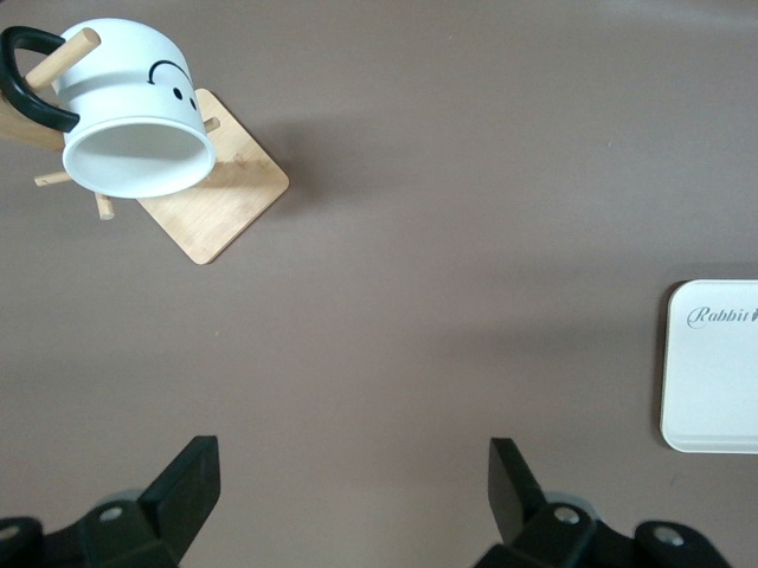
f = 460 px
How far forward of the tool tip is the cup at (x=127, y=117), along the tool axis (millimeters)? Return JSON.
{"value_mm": 125}
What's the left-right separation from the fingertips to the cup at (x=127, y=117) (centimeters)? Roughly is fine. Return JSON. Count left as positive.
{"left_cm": 14}
